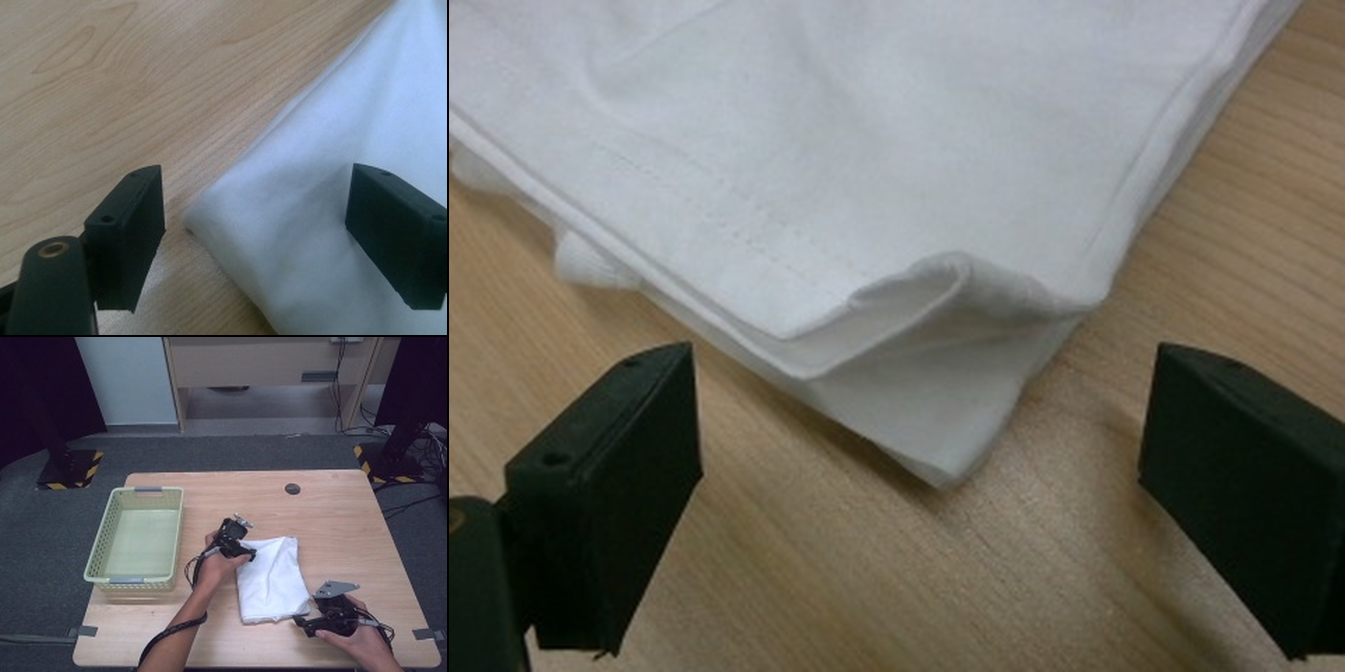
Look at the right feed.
Input: Along the viewing direction, how far away is point (1018,105)? Answer in a sentence.
Output: The depth is 14.5 cm.
Input: From the garment at (892,183), how far is point (470,519)? Answer in a sentence.
Output: The distance is about 10.2 cm.
Input: Please verify whether the lens is less than 29 cm from the garment at (892,183).
Output: Yes.
